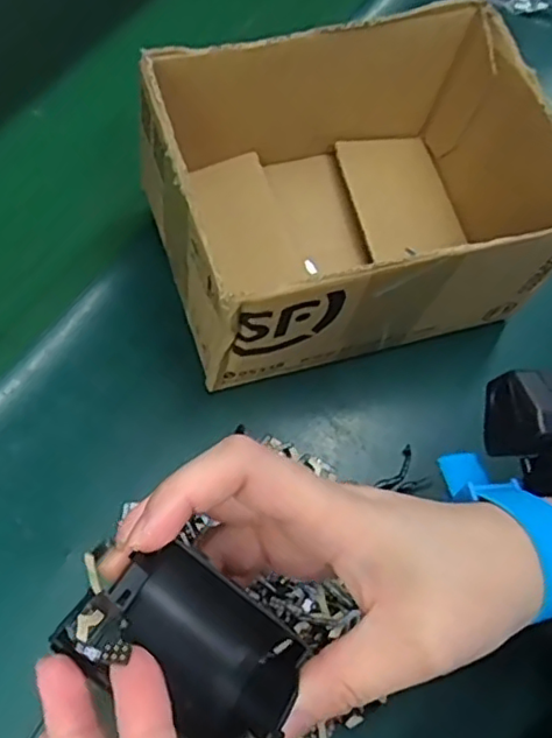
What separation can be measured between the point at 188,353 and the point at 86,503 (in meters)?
0.103

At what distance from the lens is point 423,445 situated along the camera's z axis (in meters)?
0.384

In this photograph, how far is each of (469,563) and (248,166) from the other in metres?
0.287

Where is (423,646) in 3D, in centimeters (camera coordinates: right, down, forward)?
(4.5, 8.6, 20.9)

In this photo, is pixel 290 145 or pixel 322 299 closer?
pixel 322 299

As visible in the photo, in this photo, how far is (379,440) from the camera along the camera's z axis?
382 mm

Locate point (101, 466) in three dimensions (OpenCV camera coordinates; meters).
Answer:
(-0.093, 0.052, 0.345)

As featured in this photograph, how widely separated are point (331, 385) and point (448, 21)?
213mm

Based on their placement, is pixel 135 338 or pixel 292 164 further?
pixel 292 164

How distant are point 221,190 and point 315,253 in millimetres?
69

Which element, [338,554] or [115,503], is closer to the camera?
[338,554]

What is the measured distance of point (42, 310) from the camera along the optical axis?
40.6cm

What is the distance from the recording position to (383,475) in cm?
37.0

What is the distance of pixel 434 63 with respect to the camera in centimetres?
42.7

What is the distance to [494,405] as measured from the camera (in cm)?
27.5

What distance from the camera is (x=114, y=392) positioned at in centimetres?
36.3

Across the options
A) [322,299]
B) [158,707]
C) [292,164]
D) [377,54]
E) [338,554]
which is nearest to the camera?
[158,707]

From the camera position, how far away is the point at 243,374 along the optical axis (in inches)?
14.48

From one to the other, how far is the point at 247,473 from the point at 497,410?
0.119 meters

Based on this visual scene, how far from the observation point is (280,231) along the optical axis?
1.380ft

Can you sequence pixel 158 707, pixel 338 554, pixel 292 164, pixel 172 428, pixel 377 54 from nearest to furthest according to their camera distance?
pixel 158 707 < pixel 338 554 < pixel 172 428 < pixel 377 54 < pixel 292 164

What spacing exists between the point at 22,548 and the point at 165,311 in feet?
0.508

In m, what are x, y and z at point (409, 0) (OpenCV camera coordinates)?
(0.101, -0.286, 0.549)
